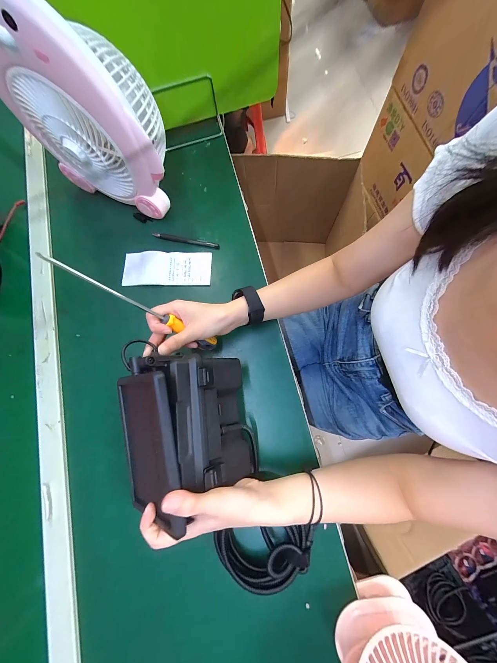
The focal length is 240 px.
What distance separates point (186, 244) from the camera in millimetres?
460

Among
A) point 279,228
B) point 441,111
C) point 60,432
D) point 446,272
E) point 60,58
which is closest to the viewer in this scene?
point 446,272

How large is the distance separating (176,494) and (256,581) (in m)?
0.21

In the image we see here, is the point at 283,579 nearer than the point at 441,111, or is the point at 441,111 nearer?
the point at 283,579

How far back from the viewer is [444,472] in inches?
10.90

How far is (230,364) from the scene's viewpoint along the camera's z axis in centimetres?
34.1

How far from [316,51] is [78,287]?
2056 mm

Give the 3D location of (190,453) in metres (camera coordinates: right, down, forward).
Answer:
(-0.065, 0.137, 0.267)

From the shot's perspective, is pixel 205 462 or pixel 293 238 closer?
pixel 205 462

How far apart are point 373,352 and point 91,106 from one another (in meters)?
0.55

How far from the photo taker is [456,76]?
0.52 m

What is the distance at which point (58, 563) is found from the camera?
0.36 metres

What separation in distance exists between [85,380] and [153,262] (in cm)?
24.1

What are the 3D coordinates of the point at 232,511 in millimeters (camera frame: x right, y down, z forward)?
(-17, 189, 249)

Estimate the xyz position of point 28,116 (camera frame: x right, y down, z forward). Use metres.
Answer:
(-0.338, -0.329, 0.365)

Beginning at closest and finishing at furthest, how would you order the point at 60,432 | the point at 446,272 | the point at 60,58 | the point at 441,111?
the point at 446,272
the point at 60,58
the point at 60,432
the point at 441,111

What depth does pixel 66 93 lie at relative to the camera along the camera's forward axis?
0.970ft

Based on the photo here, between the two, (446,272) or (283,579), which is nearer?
(446,272)

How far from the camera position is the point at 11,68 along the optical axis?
29.9 cm

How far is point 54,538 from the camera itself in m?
0.36

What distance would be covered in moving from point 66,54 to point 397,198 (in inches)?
34.81

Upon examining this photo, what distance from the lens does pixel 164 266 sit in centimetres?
45.1

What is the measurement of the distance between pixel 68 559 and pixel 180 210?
0.61 m
